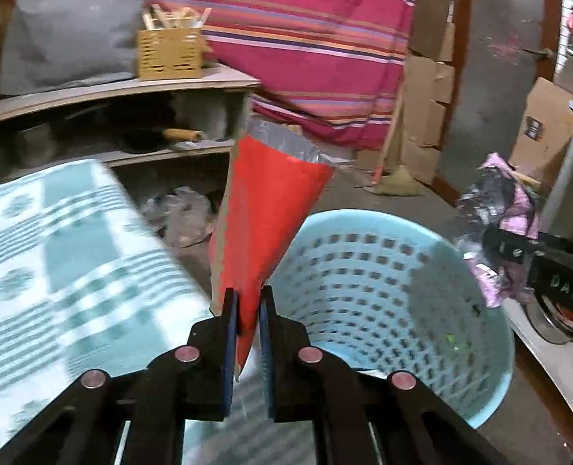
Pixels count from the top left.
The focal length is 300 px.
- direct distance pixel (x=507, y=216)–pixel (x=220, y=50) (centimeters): 101
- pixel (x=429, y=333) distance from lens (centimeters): 33
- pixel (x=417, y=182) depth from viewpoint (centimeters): 160
